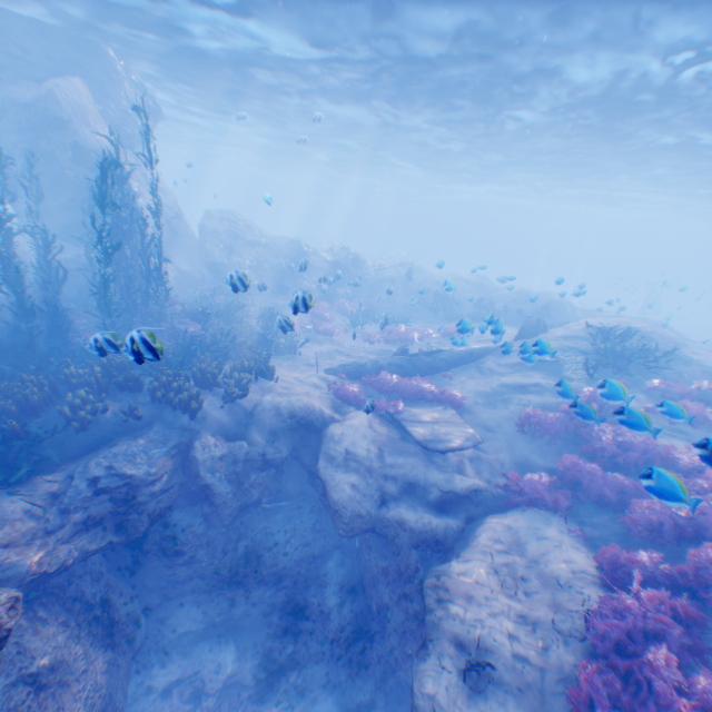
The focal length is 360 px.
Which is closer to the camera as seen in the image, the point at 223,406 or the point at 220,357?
the point at 223,406

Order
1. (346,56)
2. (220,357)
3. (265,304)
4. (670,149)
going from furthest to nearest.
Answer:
(670,149) → (265,304) → (346,56) → (220,357)

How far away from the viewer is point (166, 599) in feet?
31.4

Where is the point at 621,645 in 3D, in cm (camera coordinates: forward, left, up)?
(577, -430, -469)

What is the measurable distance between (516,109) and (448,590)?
23036 millimetres

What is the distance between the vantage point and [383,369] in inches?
578

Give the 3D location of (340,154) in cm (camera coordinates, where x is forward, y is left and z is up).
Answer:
(3872, 163, 2196)

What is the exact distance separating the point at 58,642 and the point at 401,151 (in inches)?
1492

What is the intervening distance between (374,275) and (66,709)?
87.4ft

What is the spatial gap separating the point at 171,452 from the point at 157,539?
223 cm

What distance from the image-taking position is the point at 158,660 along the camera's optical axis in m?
9.25

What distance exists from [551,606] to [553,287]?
6296 cm

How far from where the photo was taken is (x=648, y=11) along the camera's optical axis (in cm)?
1053

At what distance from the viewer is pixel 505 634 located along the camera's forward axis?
6.32 meters

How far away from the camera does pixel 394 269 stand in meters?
27.7

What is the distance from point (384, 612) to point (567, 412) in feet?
26.3

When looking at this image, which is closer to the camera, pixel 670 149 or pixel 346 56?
pixel 346 56

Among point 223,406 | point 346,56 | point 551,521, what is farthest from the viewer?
point 346,56

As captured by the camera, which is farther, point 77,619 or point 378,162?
point 378,162

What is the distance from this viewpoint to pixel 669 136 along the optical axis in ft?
67.0

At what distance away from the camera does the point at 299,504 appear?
428 inches

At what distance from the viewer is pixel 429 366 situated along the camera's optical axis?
49.6 ft

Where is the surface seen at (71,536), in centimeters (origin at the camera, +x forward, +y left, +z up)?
(704, 562, -357)
